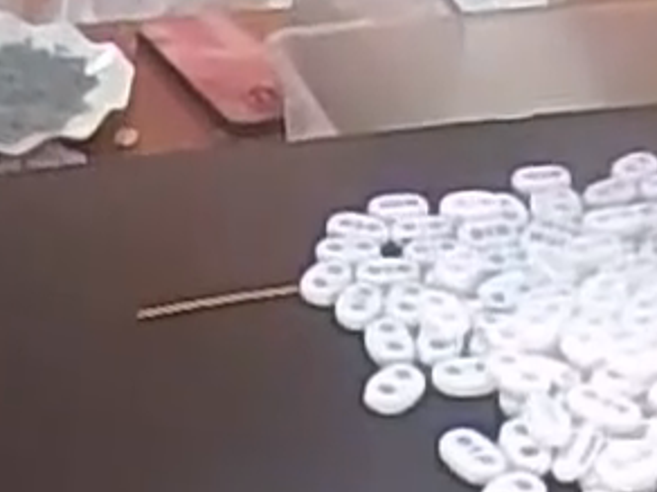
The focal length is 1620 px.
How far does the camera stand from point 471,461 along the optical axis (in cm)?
47.7

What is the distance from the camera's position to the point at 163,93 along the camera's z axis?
1.20 metres

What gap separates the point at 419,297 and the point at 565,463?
0.09 metres

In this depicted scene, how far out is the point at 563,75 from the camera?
95.1cm

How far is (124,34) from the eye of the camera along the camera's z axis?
47.89 inches

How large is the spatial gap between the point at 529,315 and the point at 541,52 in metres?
0.44

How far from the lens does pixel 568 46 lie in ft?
3.07

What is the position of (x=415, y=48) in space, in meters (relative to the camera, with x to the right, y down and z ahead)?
(0.048, -0.112, 0.938)

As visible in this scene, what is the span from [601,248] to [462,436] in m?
0.11

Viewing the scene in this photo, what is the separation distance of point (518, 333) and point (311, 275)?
2.84 inches

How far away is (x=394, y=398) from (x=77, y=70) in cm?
67.3

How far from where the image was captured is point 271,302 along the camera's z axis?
54.4 cm

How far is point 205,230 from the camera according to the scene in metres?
0.58

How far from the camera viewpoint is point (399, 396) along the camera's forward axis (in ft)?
1.66

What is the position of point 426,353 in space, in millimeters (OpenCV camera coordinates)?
(31, 34, 516)

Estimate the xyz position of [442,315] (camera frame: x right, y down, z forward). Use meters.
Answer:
(0.037, 0.023, 0.531)

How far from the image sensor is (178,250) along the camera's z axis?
565mm
